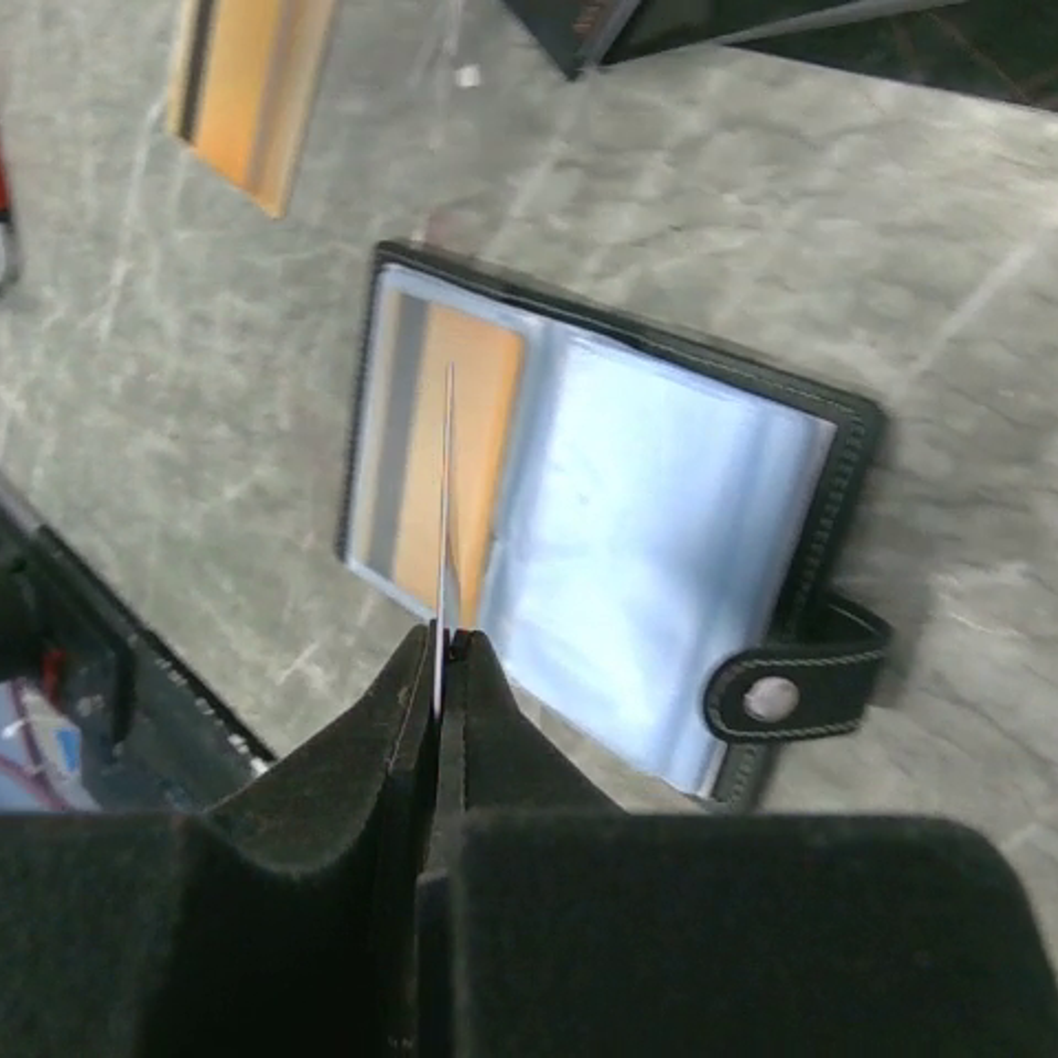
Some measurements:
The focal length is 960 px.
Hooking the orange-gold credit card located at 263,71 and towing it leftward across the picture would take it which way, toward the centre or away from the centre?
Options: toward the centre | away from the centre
away from the centre
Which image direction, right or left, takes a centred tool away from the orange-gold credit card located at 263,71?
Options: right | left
right
